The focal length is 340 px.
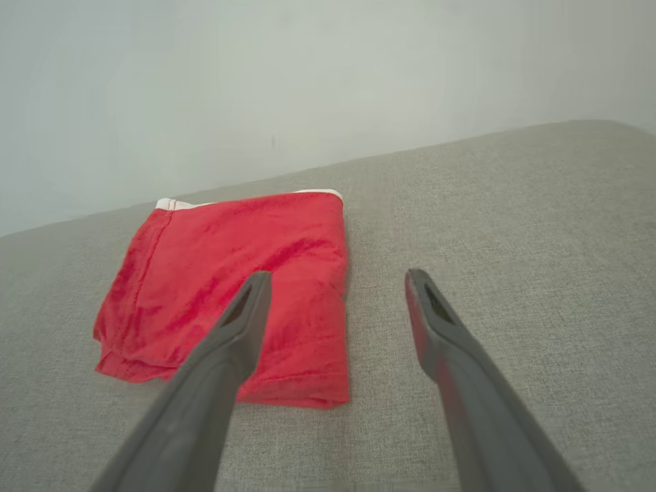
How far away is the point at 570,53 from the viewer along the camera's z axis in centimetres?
48.7

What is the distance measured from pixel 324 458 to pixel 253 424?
0.047 meters

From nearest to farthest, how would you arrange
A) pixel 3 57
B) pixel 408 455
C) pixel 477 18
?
pixel 408 455, pixel 477 18, pixel 3 57

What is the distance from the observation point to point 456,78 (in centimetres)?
52.4

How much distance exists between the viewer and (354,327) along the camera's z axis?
0.715 feet

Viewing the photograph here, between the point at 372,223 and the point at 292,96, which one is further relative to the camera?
the point at 292,96

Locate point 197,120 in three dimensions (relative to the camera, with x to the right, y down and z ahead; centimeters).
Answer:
(-22.1, -21.2, 59.7)

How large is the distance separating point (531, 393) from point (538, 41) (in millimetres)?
537

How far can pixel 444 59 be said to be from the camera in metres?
0.513

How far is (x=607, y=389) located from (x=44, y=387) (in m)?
0.367

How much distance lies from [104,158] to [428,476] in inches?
28.84

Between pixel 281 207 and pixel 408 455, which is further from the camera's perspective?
pixel 281 207

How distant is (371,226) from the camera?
0.298 m

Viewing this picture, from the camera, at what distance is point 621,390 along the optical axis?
0.152m

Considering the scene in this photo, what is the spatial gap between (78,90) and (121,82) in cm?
8.0

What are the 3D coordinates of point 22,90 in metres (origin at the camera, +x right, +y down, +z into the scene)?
(-0.514, -0.261, 0.590)

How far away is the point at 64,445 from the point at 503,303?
0.296 metres

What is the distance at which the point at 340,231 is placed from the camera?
258 millimetres

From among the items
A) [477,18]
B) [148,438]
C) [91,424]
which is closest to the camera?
[148,438]

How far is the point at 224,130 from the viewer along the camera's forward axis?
0.603 metres

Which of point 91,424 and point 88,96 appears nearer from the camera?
point 91,424

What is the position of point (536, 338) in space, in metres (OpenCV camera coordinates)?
(0.121, 0.054, 0.183)

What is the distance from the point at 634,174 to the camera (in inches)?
11.19
